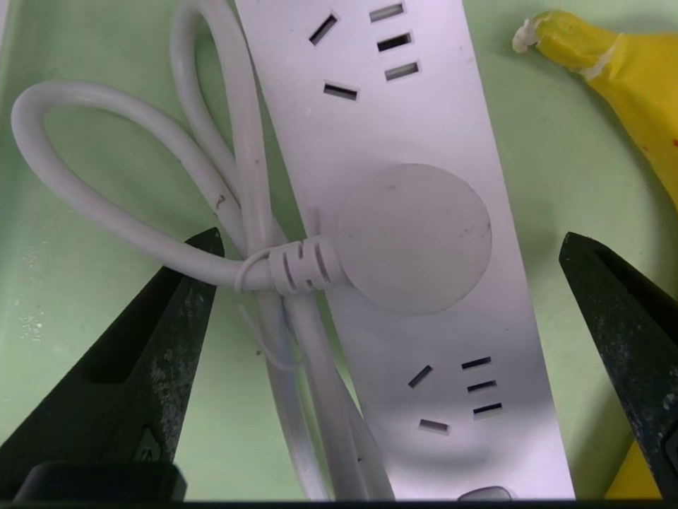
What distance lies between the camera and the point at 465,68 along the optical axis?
0.10 metres

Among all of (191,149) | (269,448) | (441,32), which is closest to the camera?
(441,32)

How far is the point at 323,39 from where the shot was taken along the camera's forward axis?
0.10 metres

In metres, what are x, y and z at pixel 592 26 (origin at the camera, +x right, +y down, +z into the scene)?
(0.065, -0.058, 0.113)

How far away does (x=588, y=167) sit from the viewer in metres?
0.13

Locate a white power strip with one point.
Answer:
[398,127]

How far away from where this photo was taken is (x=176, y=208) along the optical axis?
14.0 cm

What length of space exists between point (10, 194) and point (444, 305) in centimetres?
13.4

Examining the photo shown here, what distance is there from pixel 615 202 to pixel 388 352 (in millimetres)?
84

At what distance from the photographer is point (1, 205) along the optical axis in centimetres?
14.1

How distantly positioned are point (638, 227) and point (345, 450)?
4.25 inches

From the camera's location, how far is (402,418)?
11.3cm

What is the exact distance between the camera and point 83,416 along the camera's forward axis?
0.07 meters

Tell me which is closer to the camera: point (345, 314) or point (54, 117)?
point (345, 314)

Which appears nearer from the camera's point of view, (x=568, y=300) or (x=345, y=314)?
(x=345, y=314)

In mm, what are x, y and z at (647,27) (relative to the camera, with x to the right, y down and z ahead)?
(87, -64, 124)

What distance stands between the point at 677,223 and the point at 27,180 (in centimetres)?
19.7

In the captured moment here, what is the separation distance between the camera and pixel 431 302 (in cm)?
9.0
